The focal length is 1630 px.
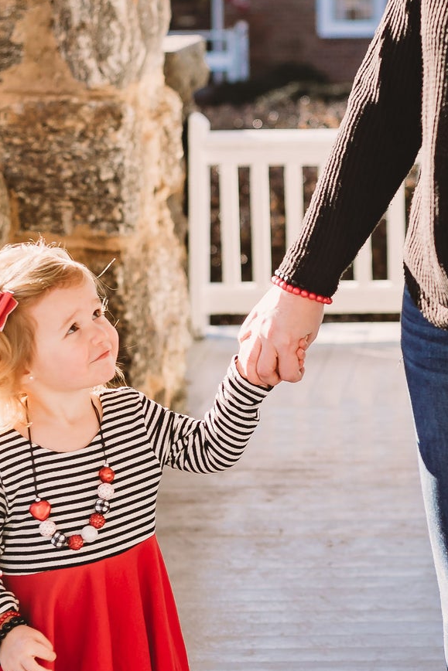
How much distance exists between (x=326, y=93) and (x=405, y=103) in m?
12.4

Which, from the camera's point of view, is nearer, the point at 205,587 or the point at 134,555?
the point at 134,555

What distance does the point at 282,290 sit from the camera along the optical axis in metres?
1.91

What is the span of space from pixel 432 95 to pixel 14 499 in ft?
2.21

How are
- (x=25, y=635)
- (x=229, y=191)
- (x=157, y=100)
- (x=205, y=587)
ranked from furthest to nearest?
(x=229, y=191) > (x=157, y=100) > (x=205, y=587) > (x=25, y=635)

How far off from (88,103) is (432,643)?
1.52 metres

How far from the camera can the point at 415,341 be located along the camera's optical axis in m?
1.79

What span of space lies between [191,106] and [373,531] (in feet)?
8.86

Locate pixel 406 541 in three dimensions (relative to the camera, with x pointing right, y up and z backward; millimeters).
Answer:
(402, -454, -3573)

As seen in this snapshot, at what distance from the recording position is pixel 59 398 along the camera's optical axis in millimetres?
1931

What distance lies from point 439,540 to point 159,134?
2494 millimetres

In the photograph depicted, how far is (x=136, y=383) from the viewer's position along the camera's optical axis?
12.7 feet

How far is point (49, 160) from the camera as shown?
378 centimetres

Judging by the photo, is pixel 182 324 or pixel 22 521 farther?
pixel 182 324

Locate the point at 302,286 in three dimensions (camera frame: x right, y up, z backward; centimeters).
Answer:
(9, 6, -190)

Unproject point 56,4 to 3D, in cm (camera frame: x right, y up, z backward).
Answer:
(-38, 75, -371)

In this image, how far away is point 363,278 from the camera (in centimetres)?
601

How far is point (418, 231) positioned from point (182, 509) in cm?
218

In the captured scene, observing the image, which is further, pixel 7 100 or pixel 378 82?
pixel 7 100

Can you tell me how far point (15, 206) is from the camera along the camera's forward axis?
150 inches

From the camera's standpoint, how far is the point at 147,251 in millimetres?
3976

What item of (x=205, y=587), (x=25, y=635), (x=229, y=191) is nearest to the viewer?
(x=25, y=635)

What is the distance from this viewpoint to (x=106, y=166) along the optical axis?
3759mm
